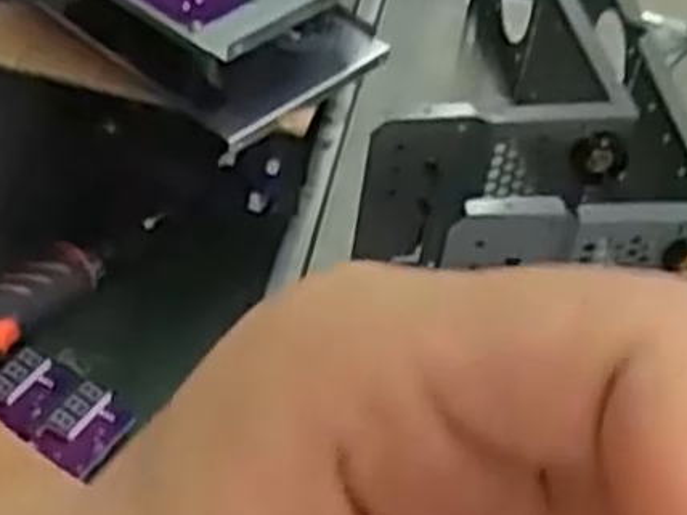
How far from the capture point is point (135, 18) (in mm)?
739

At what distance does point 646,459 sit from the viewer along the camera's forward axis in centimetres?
10.9

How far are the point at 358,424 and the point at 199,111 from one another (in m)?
0.637

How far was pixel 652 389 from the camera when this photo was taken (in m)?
0.107

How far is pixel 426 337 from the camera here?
12.0 cm

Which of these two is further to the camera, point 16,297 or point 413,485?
point 16,297

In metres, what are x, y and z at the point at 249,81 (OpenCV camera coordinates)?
(-0.060, -0.114, 0.750)

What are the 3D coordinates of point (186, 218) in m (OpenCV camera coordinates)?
(-0.115, -0.029, 0.867)

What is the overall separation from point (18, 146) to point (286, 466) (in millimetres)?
779

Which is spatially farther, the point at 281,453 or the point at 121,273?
the point at 121,273

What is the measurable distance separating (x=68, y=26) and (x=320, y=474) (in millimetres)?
705

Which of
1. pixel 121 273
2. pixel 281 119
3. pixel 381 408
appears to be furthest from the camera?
pixel 121 273

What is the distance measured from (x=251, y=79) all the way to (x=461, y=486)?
0.646 m

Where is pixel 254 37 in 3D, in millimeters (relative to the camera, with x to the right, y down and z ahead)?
(-53, -131, 690)

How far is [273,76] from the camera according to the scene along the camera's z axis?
75.7 cm

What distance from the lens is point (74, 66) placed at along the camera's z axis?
2.499 ft

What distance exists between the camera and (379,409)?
0.399 ft

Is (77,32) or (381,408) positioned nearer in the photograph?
(381,408)

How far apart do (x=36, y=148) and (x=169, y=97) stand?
164mm

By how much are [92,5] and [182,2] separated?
76mm

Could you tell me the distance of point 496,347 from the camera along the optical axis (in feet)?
0.378

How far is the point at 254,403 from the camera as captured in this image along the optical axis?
0.126m

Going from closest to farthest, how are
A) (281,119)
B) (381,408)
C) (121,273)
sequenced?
(381,408)
(281,119)
(121,273)
